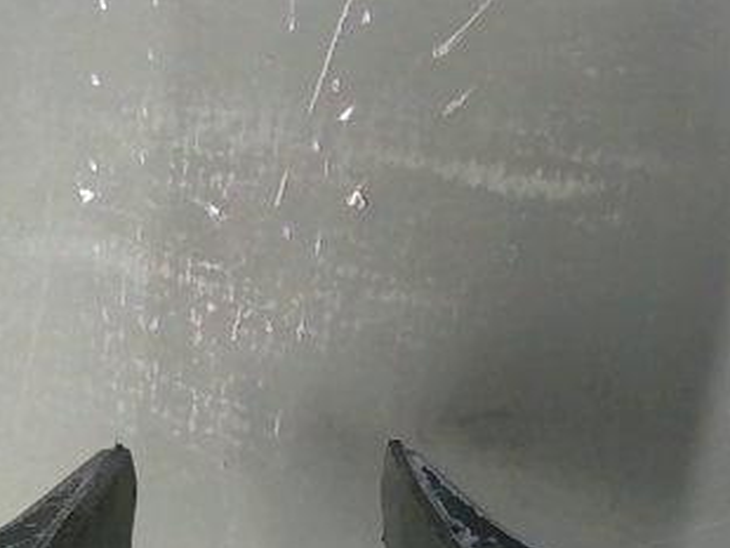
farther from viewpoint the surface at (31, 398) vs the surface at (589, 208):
the surface at (31, 398)
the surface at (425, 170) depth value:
15 centimetres
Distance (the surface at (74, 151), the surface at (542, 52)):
9 centimetres
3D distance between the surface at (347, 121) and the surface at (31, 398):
9 centimetres
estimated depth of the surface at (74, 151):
18 centimetres
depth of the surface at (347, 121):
16 centimetres
